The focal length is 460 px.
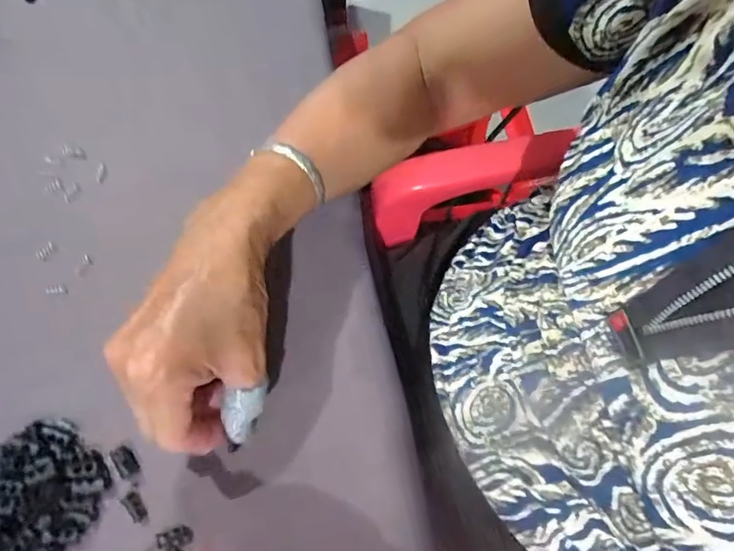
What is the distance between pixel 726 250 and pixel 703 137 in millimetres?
47

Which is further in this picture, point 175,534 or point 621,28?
point 175,534

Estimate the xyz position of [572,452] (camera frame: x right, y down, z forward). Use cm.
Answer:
(11.1, 9.5, 25.0)

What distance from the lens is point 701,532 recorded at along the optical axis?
0.189 m

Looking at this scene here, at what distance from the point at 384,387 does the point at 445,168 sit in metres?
0.192

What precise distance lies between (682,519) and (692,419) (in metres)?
0.045

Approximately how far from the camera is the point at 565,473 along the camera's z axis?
0.863ft

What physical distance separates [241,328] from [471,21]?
0.793 feet

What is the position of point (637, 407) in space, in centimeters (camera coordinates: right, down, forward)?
(12.3, 6.0, 21.1)

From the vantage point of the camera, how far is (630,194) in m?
0.221

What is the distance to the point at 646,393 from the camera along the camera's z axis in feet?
0.679

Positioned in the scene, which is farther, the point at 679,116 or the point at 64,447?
the point at 64,447

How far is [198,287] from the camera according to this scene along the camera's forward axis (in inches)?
9.25

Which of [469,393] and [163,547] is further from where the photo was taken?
[469,393]

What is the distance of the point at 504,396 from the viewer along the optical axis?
0.278 meters

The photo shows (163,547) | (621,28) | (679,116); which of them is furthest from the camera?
(163,547)

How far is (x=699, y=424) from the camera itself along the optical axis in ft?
0.607

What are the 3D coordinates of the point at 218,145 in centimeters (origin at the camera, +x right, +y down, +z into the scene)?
(-17.3, -15.2, 54.0)

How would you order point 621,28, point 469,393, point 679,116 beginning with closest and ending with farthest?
point 679,116, point 621,28, point 469,393

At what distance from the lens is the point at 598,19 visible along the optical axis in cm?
23.6

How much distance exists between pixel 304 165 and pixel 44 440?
0.732 feet

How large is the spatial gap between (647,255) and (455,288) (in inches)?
5.97

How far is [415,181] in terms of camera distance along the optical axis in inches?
15.40
